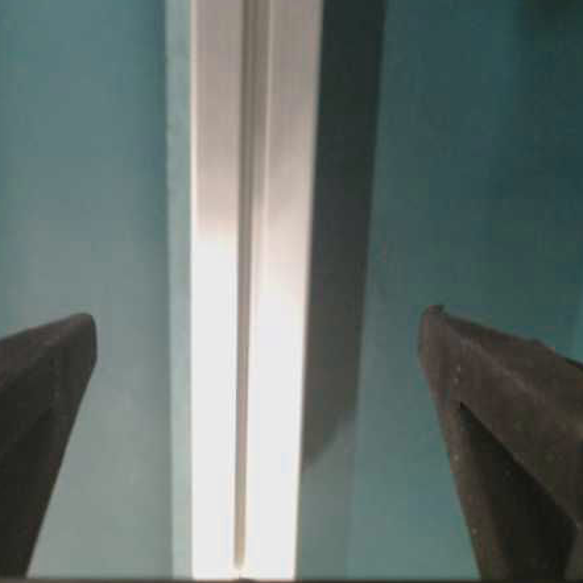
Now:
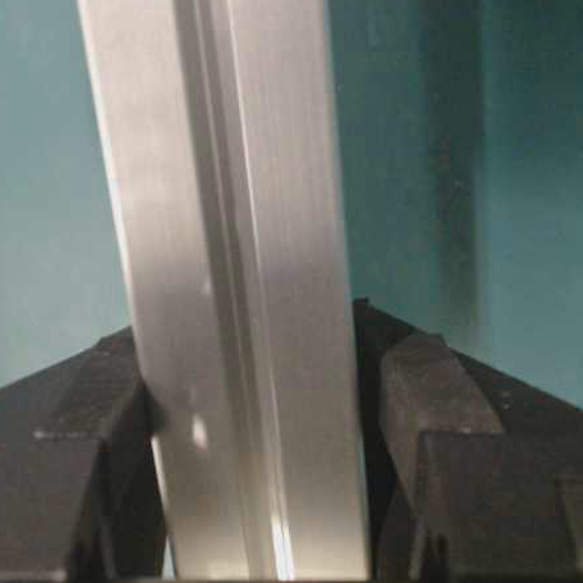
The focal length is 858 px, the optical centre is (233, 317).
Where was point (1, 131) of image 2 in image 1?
[81, 169]
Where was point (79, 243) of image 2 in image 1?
[121, 259]
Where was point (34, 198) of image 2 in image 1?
[95, 221]
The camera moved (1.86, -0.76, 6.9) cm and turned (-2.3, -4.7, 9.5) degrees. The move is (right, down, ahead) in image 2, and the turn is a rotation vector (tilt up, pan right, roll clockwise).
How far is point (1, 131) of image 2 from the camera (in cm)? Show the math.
Match in image 1: (81, 169)
Lens distortion: small
Without the rotation = (81, 169) rotated by (2.3, 4.7, -9.5) degrees = (127, 157)
Disparity in x = 127 - 1 = 126 px
Pixels from centre = 127 - 233 = -106 px
Depth = (focal length × move right - pixels from centre × move ahead) / disparity = (858 × 1.86 - (-106) × 6.9) / 126 = (1595.88 - (-731.4)) / 126 = 2327.28 / 126 = 18.5 cm
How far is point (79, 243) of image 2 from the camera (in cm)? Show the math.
Match in image 1: (121, 259)
Lens distortion: small
Without the rotation = (121, 259) rotated by (2.3, 4.7, -9.5) degrees = (181, 238)
Disparity in x = 181 - 79 = 102 px
Pixels from centre = 181 - 233 = -52 px
Depth = (focal length × move right - pixels from centre × move ahead) / disparity = (858 × 1.86 - (-52) × 6.9) / 102 = (1595.88 - (-358.8)) / 102 = 1954.68 / 102 = 19.2 cm
